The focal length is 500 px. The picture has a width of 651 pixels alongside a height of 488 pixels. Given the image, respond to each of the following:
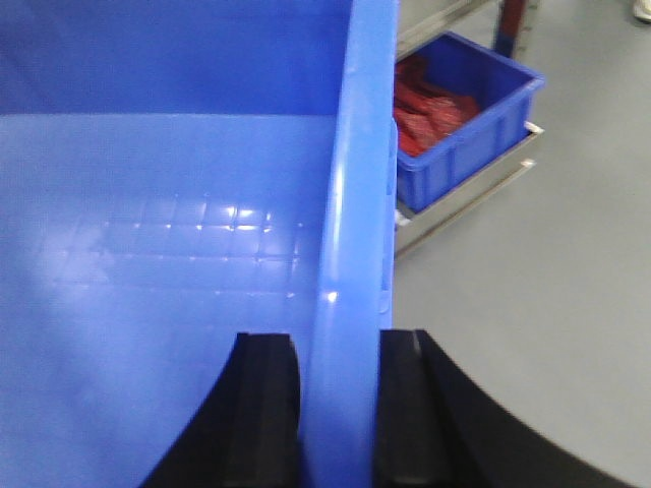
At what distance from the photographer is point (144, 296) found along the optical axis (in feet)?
0.949

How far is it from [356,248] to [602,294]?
115.2 cm

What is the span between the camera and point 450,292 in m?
1.132

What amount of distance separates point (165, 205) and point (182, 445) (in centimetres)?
26.3

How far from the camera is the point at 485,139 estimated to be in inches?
44.00

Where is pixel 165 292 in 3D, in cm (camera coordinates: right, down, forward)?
(-9.1, 3.7, 28.9)

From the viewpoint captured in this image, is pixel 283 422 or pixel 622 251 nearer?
pixel 283 422

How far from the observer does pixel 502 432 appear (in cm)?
7.6

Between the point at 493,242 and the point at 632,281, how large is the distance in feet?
0.960

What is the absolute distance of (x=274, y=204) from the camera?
12.71 inches

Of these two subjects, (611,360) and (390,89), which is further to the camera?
(611,360)

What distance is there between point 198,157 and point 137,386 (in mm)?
148

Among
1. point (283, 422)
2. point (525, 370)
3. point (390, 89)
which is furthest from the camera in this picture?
point (525, 370)

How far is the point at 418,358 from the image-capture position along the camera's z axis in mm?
105

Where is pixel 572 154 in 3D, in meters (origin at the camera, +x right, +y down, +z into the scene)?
(0.642, -0.190, 1.310)

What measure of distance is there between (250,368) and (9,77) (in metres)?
0.358

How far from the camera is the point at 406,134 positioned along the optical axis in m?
1.180

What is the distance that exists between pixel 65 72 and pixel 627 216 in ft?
4.060

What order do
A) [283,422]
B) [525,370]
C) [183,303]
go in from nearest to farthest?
[283,422]
[183,303]
[525,370]

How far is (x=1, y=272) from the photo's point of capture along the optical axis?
306mm

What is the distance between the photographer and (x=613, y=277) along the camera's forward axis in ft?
3.636

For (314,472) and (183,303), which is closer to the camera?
(314,472)

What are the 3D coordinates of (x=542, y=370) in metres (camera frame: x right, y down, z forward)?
(0.434, 0.286, 1.006)
